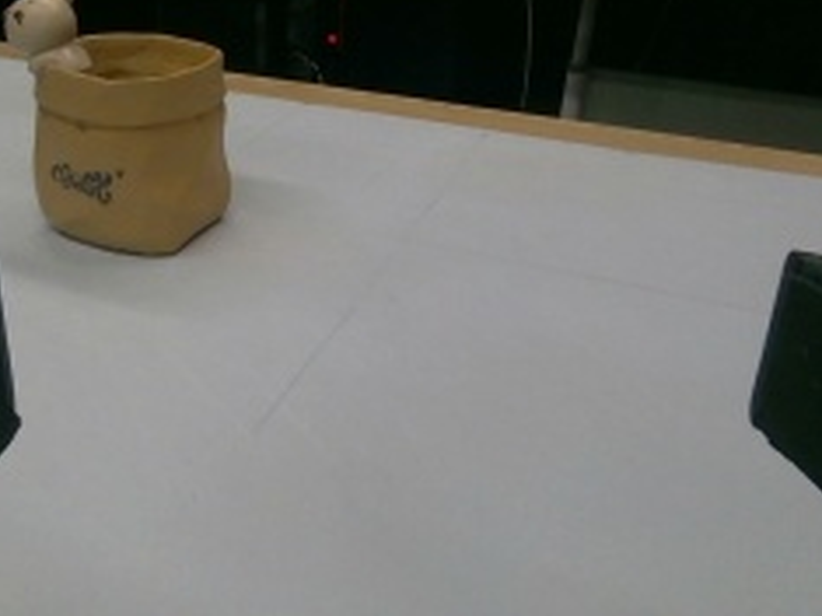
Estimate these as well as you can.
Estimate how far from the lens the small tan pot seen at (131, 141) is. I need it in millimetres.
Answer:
It's roughly 293 millimetres from the lens.
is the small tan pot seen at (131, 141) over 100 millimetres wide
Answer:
no
